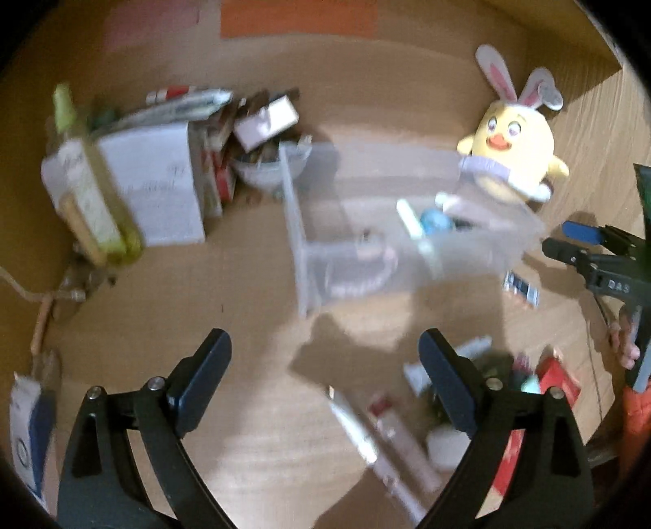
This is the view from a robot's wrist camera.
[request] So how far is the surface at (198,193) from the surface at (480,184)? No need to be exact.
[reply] The distance of the surface at (198,193) from the surface at (480,184) is about 13 in.
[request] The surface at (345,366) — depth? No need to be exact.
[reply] The surface at (345,366) has a depth from the camera of 7 in.
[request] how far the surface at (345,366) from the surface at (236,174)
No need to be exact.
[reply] The estimated distance from the surface at (236,174) to the surface at (345,366) is 11 in.
